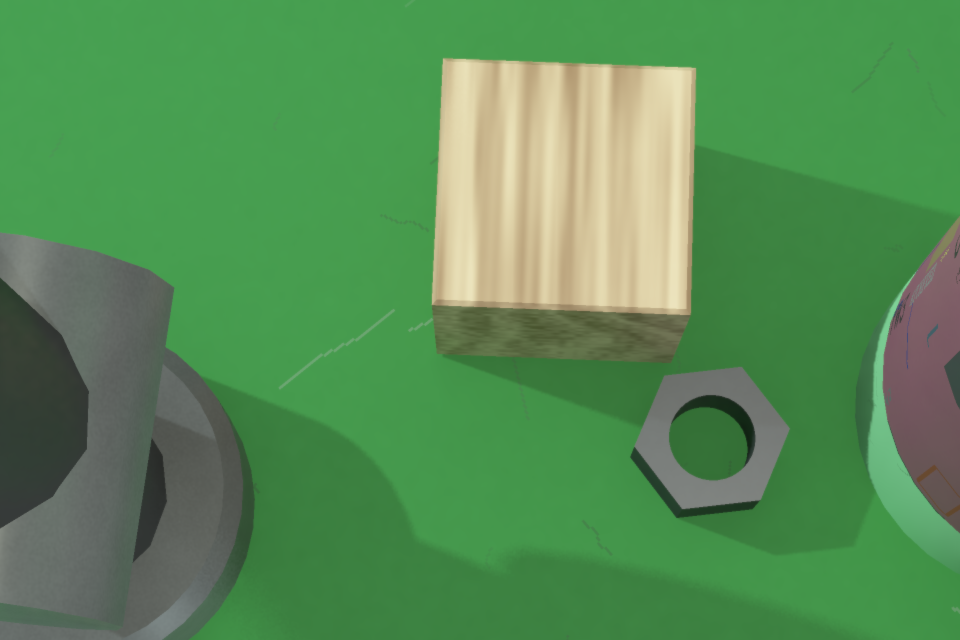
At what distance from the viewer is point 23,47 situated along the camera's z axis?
579 millimetres

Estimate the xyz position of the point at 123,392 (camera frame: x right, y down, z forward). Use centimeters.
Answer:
(-6.7, 1.4, 43.1)

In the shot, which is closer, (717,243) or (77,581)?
(77,581)

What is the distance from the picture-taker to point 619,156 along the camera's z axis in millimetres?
513

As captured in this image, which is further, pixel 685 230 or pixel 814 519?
pixel 814 519

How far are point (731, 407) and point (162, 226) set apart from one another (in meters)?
0.147

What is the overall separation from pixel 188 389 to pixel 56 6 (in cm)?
11.8

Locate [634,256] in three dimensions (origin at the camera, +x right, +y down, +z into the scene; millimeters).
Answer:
(34, -14, 508)

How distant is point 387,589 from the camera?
1.803 feet

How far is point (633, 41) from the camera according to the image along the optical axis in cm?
57.8

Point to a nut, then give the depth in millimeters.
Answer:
(730, 400), 543 millimeters

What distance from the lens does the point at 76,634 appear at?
20.18 inches

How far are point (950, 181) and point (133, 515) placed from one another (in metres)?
0.238

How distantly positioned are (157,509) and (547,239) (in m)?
0.106

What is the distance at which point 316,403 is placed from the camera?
1.834ft

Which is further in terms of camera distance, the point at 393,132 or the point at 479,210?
the point at 393,132

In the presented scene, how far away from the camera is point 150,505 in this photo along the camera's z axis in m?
0.501

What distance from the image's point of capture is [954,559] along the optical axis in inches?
21.19
